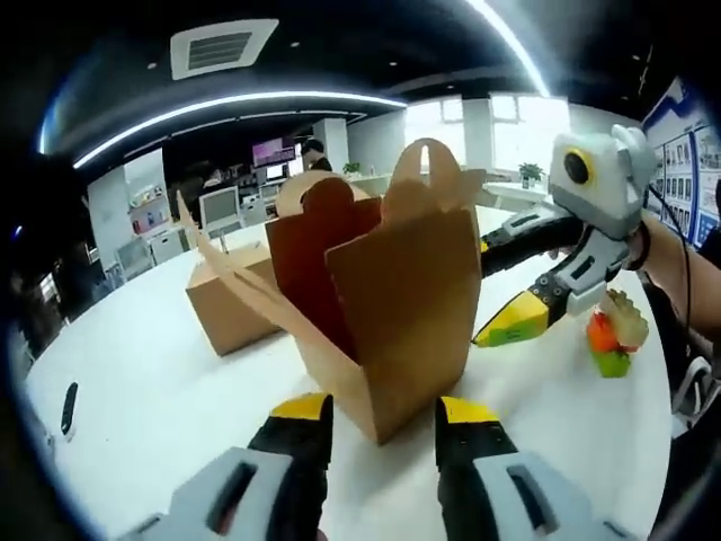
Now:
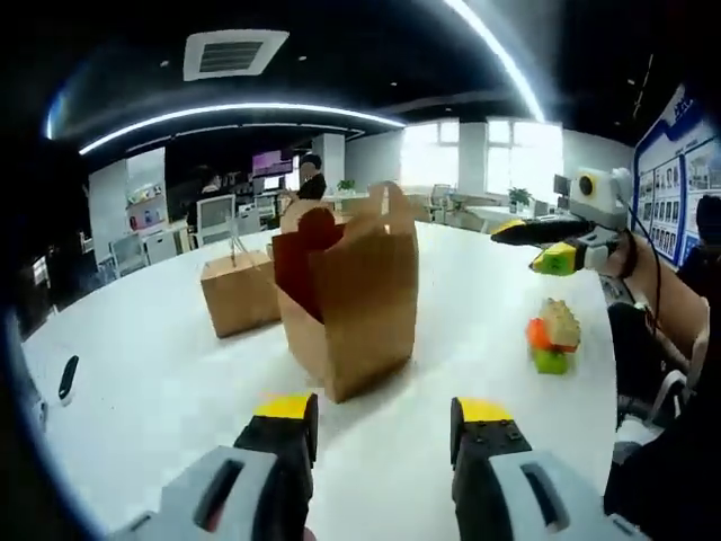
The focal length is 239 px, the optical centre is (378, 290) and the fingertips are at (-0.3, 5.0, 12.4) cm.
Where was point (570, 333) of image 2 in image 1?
[641, 331]
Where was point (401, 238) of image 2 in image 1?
[454, 215]
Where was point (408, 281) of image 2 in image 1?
[466, 270]
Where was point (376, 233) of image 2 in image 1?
[418, 210]
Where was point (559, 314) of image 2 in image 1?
[624, 309]
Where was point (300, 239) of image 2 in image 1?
[307, 224]
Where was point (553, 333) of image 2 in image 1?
[622, 332]
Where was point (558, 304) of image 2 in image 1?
[620, 297]
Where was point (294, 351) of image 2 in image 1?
[312, 373]
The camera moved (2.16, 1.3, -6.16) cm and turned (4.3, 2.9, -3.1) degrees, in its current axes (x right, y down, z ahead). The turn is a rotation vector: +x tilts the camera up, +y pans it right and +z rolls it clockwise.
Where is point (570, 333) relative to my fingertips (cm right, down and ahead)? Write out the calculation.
In image 1: (641, 331)
Lens distortion: too large to triangulate
Estimated depth ~ 17.9 cm
Right of the camera ~ 19.3 cm
Down from the camera ~ 4.3 cm
From the fingertips = (right, down, depth) - fingertips = (19.3, 4.3, 17.9) - (-0.3, 5.0, 12.4) = (19.6, -0.7, 5.5) cm
Between the fingers? no
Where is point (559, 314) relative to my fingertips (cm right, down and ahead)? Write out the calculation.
In image 1: (624, 309)
Lens distortion: too large to triangulate
Estimated depth ~ 19.7 cm
Right of the camera ~ 19.1 cm
Down from the camera ~ 2.5 cm
From the fingertips = (right, down, depth) - fingertips = (19.1, 2.5, 19.7) - (-0.3, 5.0, 12.4) = (19.4, -2.5, 7.3) cm
Between the fingers? no
